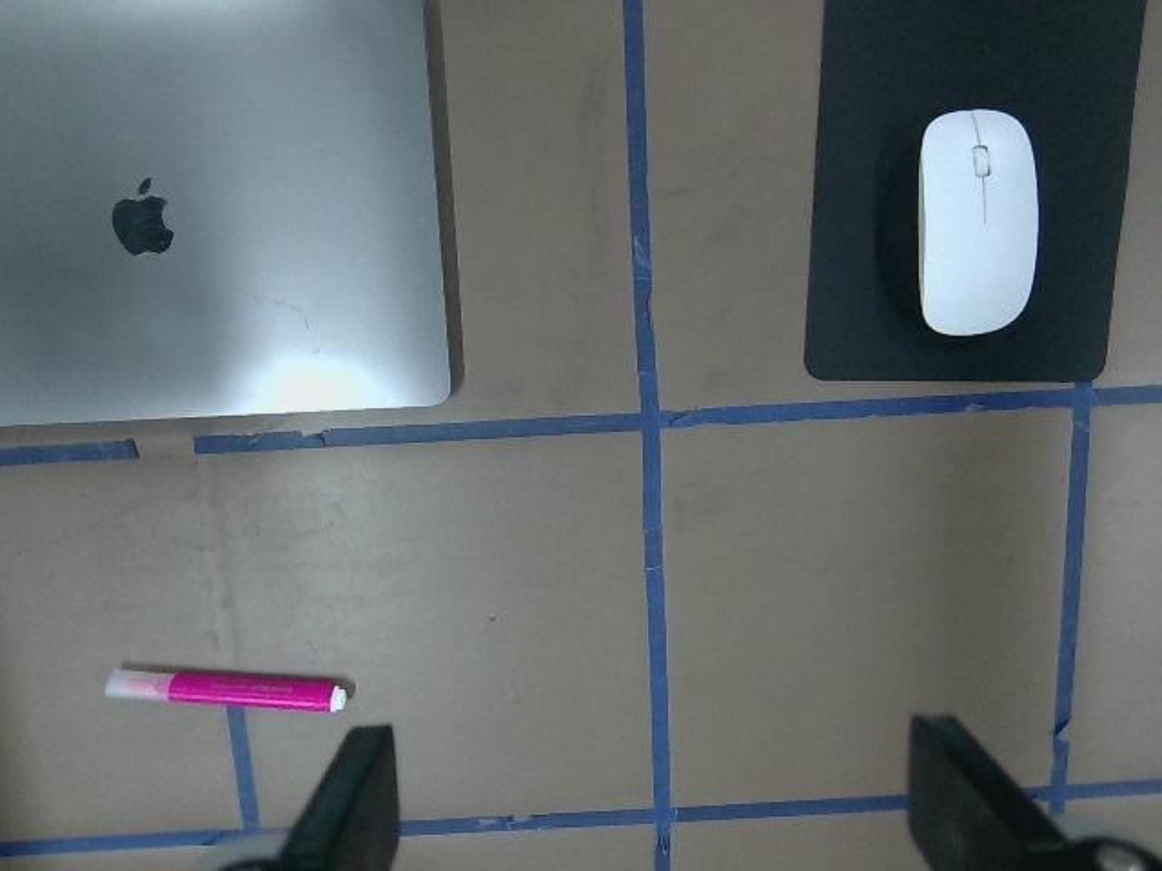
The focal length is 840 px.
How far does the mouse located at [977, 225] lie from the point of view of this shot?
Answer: ~0.420 meters
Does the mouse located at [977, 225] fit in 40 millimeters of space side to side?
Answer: no
